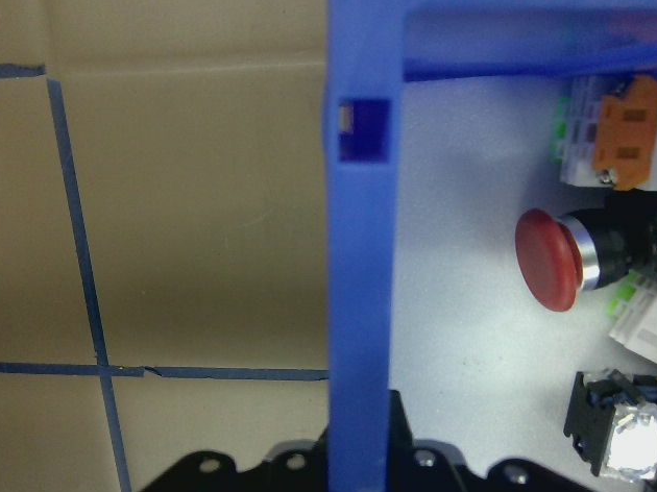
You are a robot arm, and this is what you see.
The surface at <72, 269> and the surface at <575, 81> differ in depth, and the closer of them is the surface at <575, 81>.
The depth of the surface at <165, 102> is 34.0 cm.
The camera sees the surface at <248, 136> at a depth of 33.9 cm.
